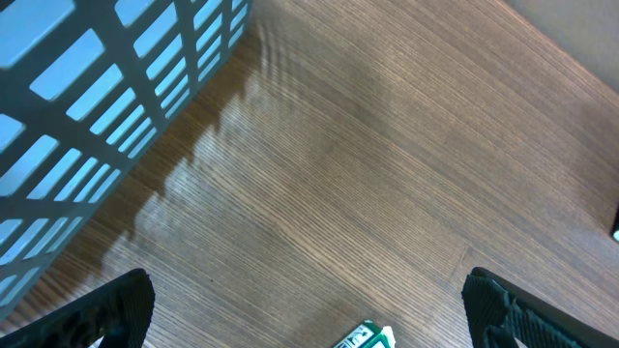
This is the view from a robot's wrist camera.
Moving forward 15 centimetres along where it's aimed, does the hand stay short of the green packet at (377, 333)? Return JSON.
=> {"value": false}
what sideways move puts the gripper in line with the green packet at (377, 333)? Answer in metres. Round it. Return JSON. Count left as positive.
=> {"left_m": -0.05}
